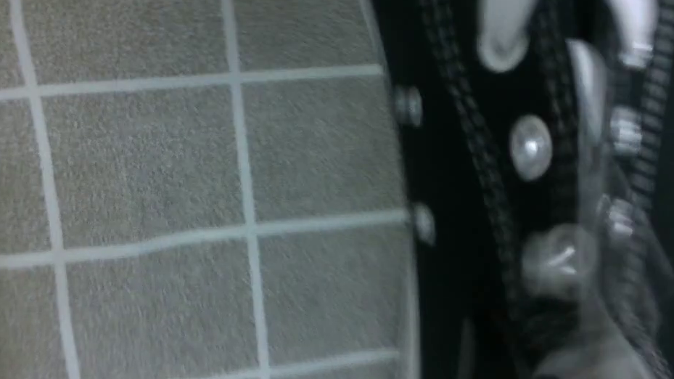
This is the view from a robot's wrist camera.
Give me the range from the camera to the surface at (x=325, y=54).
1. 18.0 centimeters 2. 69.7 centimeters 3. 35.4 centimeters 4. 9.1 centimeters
1. 18.0 centimeters
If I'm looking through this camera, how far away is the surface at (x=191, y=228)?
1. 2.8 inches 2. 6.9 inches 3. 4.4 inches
2. 6.9 inches
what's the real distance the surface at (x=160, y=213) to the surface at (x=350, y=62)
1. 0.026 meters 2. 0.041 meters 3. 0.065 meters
3. 0.065 meters
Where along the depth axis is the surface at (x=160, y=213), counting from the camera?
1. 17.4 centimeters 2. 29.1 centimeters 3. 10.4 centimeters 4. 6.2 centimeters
1. 17.4 centimeters
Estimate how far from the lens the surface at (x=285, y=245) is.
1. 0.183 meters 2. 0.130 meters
1. 0.183 meters
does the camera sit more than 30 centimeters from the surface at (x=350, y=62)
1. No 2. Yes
1. No
